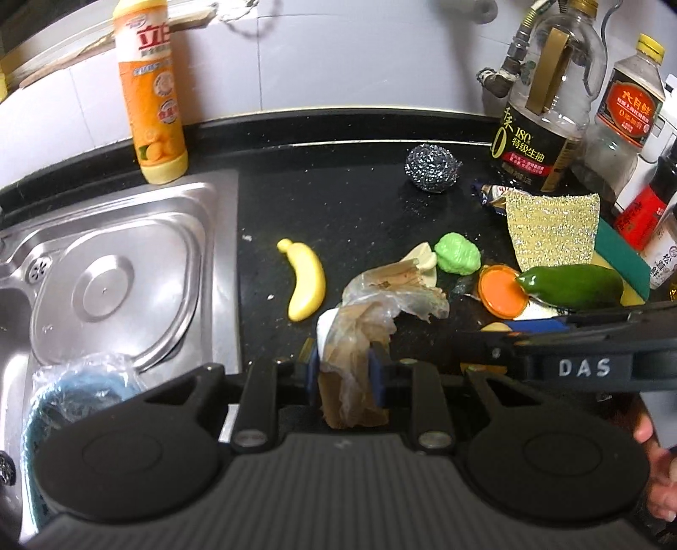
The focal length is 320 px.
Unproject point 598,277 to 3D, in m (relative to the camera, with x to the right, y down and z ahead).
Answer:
(0.222, 0.004, 0.206)

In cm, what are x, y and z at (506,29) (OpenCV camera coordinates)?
(20.7, -30.6, 26.8)

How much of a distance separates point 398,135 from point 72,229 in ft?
1.378

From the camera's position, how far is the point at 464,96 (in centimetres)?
35.2

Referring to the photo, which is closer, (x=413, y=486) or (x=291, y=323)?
(x=413, y=486)

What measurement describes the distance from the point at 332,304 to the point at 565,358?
6.40 inches

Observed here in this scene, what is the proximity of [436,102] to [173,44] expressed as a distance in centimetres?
32.4

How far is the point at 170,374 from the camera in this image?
0.650 feet

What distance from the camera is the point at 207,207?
0.278 meters

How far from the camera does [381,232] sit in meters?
0.275

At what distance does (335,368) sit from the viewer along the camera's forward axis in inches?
5.21

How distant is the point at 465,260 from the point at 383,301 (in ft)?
0.353

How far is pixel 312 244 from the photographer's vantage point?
261 millimetres

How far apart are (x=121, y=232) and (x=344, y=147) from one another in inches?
10.73

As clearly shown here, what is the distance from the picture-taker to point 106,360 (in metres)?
0.177

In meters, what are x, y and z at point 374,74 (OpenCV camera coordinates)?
(0.037, -0.229, 0.312)

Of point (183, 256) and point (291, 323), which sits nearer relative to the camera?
point (291, 323)

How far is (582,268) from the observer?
0.211m

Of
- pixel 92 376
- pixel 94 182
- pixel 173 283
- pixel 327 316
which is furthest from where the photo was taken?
pixel 94 182

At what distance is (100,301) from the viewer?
0.734 feet

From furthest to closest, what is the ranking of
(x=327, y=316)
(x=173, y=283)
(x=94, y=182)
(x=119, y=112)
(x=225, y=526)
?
(x=94, y=182)
(x=119, y=112)
(x=173, y=283)
(x=327, y=316)
(x=225, y=526)

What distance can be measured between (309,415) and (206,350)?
0.279ft

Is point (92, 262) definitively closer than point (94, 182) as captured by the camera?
Yes
